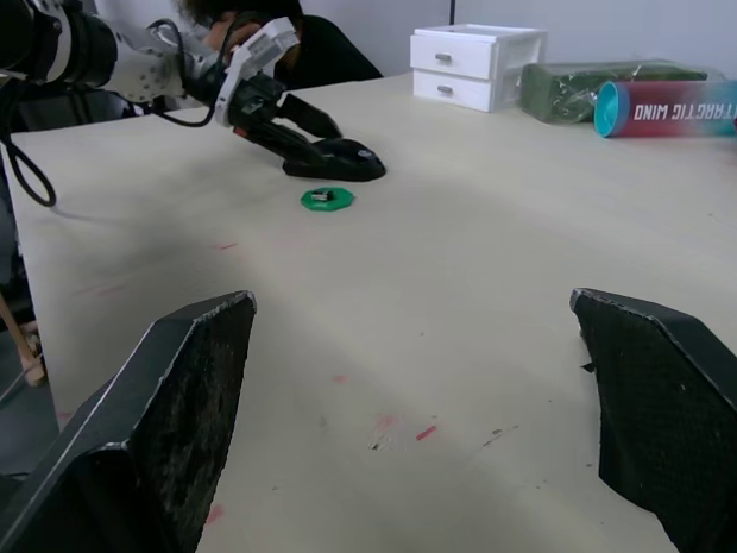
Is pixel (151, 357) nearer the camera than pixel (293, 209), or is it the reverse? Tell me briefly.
Pixel (151, 357), it seems.
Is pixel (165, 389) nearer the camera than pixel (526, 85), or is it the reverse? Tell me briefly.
Pixel (165, 389), it seems.
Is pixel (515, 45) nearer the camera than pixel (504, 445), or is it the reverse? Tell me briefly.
Pixel (504, 445), it seems.
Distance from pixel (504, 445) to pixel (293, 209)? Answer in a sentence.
It's about 28.6 centimetres.
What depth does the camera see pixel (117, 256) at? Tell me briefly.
36.3 centimetres or so.
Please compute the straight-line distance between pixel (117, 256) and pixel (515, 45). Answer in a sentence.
They're about 61.6 centimetres apart.
